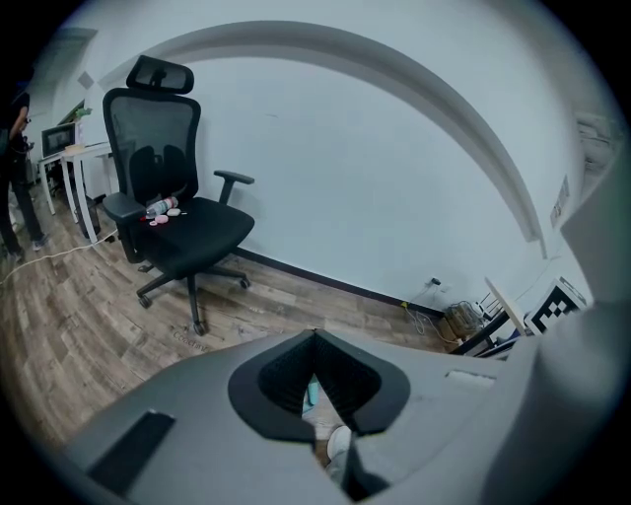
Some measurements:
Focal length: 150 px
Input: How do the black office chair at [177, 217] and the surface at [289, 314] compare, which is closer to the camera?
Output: black office chair at [177, 217]
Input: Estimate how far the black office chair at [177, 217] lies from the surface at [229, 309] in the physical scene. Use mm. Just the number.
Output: 557
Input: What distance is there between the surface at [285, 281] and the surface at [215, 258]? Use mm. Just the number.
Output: 619
